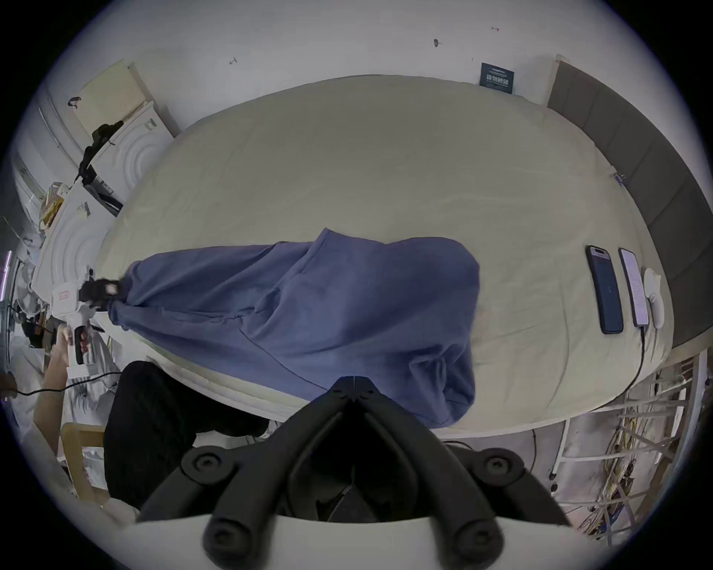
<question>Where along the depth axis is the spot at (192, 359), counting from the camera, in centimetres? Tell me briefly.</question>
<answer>From where the picture was taken, the spot at (192, 359) is about 24.8 centimetres away.</answer>
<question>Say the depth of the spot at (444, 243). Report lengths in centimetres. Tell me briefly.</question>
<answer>Seen from the camera, the spot at (444, 243) lies at a depth of 23.5 centimetres.</answer>
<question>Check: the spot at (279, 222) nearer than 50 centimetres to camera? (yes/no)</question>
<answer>Yes.</answer>
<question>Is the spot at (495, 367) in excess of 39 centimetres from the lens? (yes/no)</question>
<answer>No.</answer>
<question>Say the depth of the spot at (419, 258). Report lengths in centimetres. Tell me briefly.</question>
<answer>The distance from the camera to the spot at (419, 258) is 23.0 centimetres.</answer>
